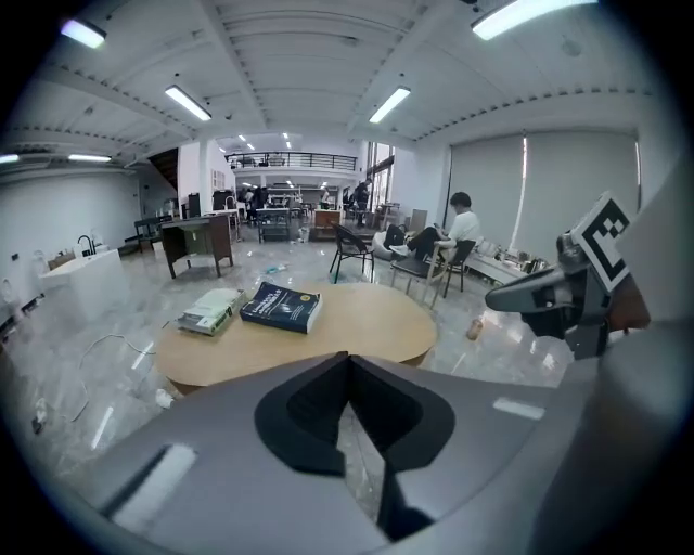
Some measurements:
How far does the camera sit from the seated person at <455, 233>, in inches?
It's 59.4 in away.
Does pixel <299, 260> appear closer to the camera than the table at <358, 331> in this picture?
no
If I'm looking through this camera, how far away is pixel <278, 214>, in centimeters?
The camera is 355.1 cm from pixel <278, 214>.
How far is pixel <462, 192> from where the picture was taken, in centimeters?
It's 151.6 cm away.
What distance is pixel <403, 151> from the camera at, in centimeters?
About 409.9 cm from the camera.
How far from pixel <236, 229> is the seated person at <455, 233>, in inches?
About 174.6 in, straight-line.
